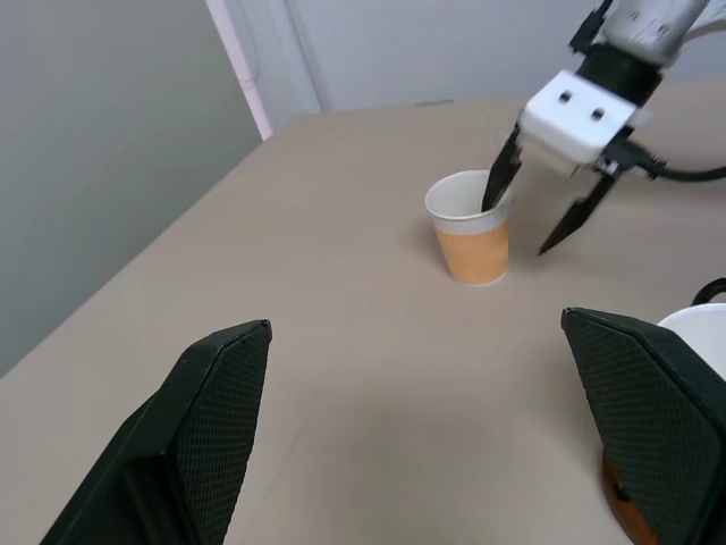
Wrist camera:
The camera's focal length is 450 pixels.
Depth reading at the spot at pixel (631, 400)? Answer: Around 7.7 centimeters
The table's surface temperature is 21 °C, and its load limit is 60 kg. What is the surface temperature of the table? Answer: The table's surface temperature is 21 °C.
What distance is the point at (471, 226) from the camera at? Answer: Around 35.4 centimeters
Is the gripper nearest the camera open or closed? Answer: Open
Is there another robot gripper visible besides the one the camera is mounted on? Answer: Yes, another robot gripper is visible at the upper right.
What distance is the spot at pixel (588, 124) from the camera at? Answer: Around 24.8 centimeters
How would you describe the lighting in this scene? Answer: Soft, even indoor light
